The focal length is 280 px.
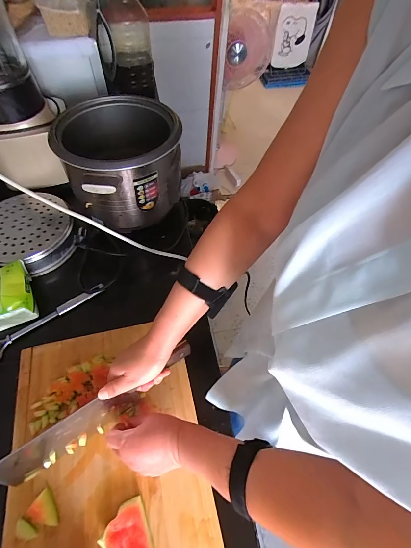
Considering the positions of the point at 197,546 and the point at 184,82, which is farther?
the point at 184,82

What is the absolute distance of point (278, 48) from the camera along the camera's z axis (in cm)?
215.3

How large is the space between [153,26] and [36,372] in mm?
1171

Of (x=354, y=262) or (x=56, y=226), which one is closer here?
(x=354, y=262)

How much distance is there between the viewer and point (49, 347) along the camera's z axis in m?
0.517

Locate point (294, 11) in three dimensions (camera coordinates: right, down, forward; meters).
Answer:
(0.650, -1.938, 2.002)

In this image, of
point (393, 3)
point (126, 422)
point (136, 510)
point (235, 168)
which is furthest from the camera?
point (235, 168)

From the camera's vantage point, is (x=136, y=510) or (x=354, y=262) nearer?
(x=354, y=262)

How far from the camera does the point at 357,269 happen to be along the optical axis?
7.25 inches

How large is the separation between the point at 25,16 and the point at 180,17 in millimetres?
633

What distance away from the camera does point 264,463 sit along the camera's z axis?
312 mm

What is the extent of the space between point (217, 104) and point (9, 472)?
1503 mm

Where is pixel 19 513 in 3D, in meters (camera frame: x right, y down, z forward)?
(-0.263, 0.336, 0.400)

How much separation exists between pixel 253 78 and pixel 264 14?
1.028 meters

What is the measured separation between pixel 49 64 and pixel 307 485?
93.9 centimetres

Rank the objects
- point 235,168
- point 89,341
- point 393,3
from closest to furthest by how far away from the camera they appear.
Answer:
point 393,3, point 89,341, point 235,168

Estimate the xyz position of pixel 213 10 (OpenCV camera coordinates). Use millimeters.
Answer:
(27, -984, 990)

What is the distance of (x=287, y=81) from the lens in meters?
2.359

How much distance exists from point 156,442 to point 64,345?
0.854 ft

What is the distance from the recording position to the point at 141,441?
1.284ft

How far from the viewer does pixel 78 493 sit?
0.421 metres

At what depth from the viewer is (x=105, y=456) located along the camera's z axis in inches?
17.44

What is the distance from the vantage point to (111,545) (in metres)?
0.376
